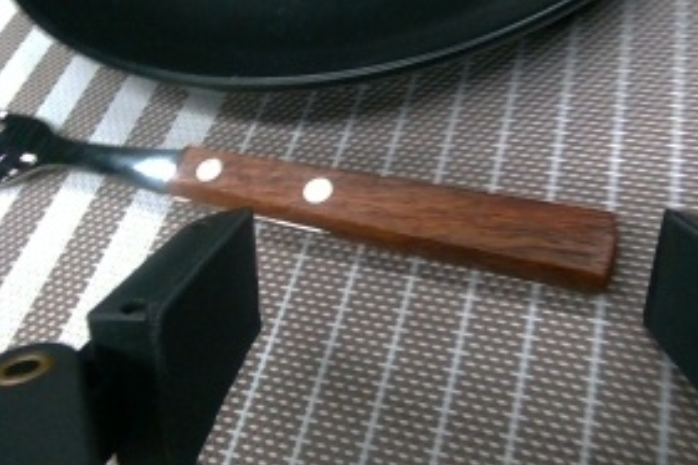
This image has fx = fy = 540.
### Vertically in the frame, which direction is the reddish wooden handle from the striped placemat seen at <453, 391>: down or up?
up

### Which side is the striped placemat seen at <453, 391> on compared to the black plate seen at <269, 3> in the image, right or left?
right

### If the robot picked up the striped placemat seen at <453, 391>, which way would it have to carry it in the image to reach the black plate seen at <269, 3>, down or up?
up

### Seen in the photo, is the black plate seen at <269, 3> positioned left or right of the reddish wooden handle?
left

